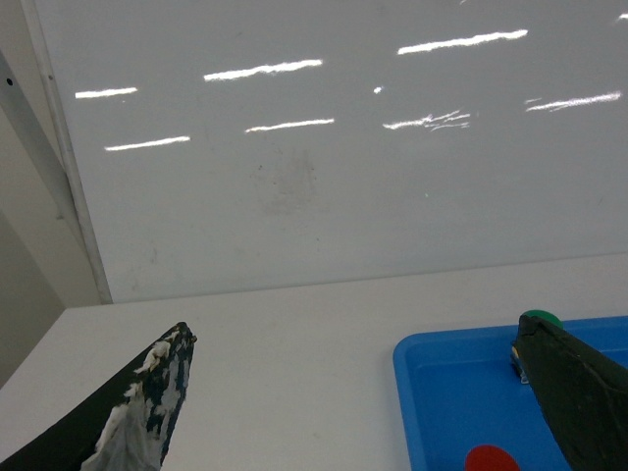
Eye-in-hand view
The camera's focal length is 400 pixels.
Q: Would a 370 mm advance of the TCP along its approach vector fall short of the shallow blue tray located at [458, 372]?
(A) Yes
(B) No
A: (B)
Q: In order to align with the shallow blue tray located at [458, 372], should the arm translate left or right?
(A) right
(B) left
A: (A)
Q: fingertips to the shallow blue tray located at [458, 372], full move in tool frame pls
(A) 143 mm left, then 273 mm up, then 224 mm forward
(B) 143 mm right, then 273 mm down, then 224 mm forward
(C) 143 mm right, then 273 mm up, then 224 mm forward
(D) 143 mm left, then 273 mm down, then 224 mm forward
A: (B)
